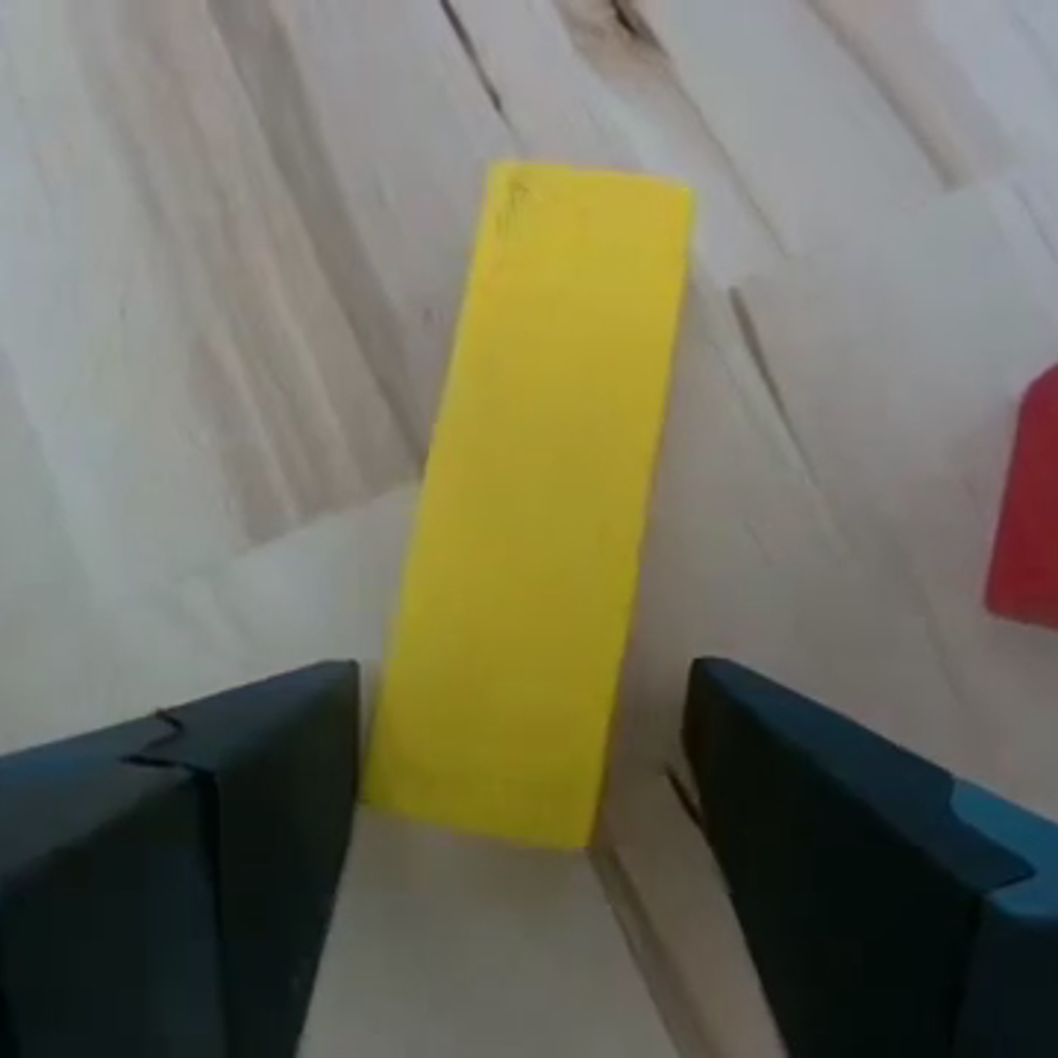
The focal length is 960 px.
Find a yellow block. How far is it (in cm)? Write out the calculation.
Location: (509, 630)
Opposite edges: (473, 830), (596, 174)
Size in pixels = √((596 - 473)² + (830 - 174)²) = 667 px
Actual size ≈ 7.0 cm
Distance = focal length · actual size / size in pixels = 960 · 7.0 / 667 = 10.1 cm
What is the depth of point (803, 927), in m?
0.079
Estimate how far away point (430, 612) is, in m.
0.095
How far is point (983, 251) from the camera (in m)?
0.117
